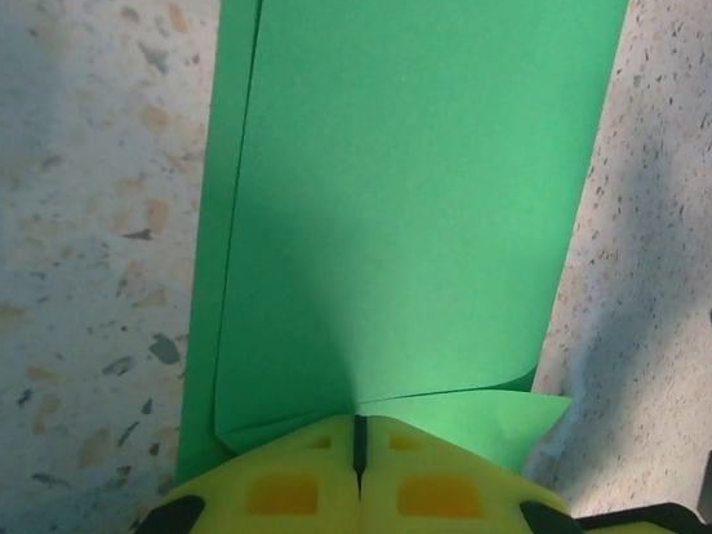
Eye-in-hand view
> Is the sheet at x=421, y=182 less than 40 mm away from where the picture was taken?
Nope
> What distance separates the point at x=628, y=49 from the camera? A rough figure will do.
128 mm
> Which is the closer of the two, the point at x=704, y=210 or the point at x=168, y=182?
The point at x=168, y=182
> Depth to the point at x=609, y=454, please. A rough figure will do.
203 mm
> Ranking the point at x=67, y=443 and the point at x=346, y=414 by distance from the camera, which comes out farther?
The point at x=346, y=414
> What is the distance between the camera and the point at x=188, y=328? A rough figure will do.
68 mm
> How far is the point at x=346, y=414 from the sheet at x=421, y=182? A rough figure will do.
44 mm
